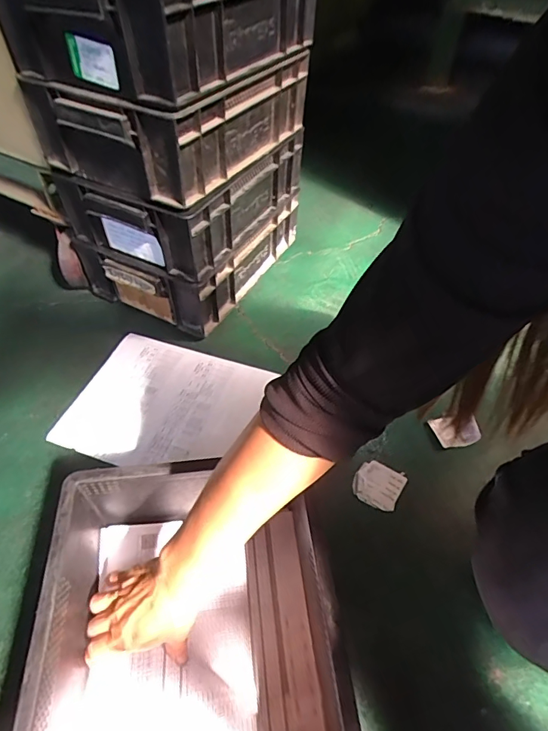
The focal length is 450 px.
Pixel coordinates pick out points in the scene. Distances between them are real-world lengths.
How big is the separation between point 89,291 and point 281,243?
36.8 centimetres

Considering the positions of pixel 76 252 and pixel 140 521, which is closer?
pixel 140 521

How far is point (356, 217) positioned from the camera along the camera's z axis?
1.01 metres

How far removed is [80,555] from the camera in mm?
472

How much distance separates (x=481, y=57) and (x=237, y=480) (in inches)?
69.17

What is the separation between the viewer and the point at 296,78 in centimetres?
68.8

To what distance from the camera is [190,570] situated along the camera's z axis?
364mm

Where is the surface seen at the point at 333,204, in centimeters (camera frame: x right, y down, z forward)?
(13.9, -37.6, 104.2)

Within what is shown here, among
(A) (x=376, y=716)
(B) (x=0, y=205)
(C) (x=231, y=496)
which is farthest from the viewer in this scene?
(B) (x=0, y=205)

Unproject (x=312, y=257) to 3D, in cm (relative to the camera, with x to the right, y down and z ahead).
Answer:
(7.7, -21.7, 89.5)

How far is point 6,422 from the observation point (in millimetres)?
624

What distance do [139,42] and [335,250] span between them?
525mm

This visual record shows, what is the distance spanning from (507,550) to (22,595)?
498 millimetres

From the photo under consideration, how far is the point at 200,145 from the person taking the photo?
1.743 ft

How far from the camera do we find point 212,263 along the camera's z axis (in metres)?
0.65

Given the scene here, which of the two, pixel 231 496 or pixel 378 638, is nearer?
pixel 231 496

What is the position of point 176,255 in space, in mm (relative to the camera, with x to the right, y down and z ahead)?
(-140, -158, 643)

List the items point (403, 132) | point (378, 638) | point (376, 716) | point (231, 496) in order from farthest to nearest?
point (403, 132) > point (378, 638) > point (376, 716) > point (231, 496)

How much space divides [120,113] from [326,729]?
25.61 inches

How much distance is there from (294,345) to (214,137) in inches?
12.81

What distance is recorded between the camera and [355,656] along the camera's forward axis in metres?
0.45

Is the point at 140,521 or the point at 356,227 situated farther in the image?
the point at 356,227

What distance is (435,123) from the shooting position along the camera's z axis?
1.64m
